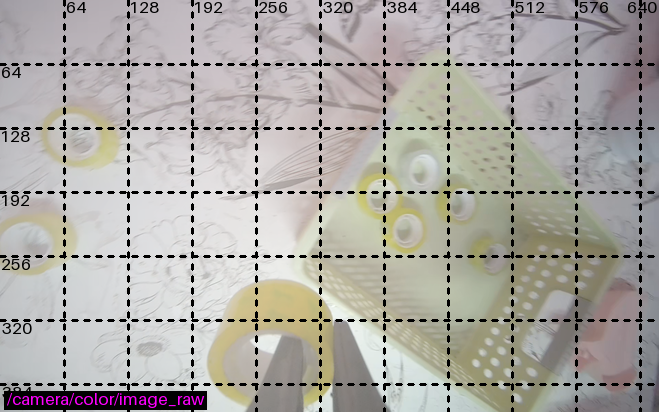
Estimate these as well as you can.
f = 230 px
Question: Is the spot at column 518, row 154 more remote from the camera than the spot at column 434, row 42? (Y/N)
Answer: N

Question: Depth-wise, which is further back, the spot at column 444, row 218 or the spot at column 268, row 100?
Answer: Comparing how far the spot at column 444, row 218 and the spot at column 268, row 100 are from the camera, the farther is the spot at column 444, row 218.

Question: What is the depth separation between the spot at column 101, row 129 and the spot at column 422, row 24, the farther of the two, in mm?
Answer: The depth of the spot at column 422, row 24 exceeds that of the spot at column 101, row 129 by 67 millimetres.

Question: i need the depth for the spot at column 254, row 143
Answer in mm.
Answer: The z-distance from the camera to the spot at column 254, row 143 is 239 millimetres.

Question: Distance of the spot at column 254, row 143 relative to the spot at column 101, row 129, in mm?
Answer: The distance of the spot at column 101, row 129 from the spot at column 254, row 143 is about 128 millimetres.

